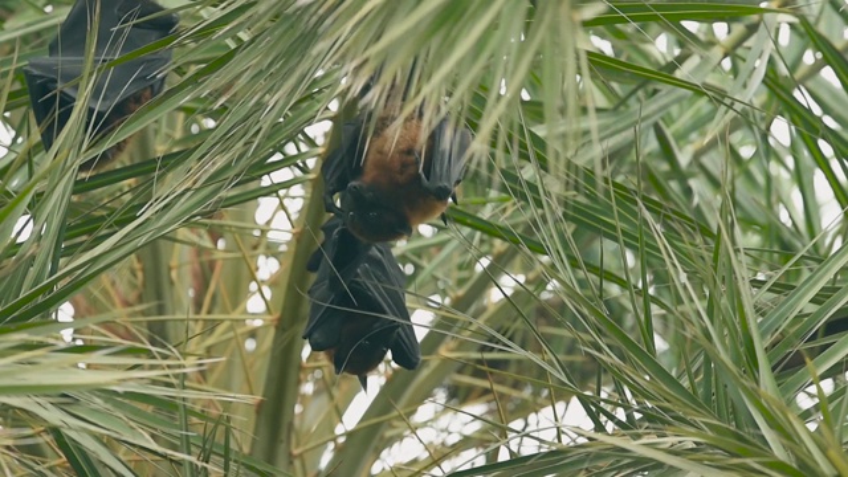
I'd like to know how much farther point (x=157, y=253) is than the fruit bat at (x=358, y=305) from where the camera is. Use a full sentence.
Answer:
The distance from the camera to point (x=157, y=253) exceeds that to the fruit bat at (x=358, y=305) by 0.60 m.
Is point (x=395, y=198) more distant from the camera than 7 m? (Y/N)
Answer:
N
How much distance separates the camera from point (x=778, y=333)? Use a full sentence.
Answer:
Measured from the camera, point (x=778, y=333) is 2.66 m away.
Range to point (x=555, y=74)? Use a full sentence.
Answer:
The range from the camera to point (x=555, y=74) is 2.19 m.
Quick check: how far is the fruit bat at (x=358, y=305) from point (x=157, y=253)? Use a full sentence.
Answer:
The distance of the fruit bat at (x=358, y=305) from point (x=157, y=253) is about 0.69 m.
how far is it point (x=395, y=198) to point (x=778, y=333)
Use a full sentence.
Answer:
The distance of point (x=395, y=198) from point (x=778, y=333) is about 0.51 m.
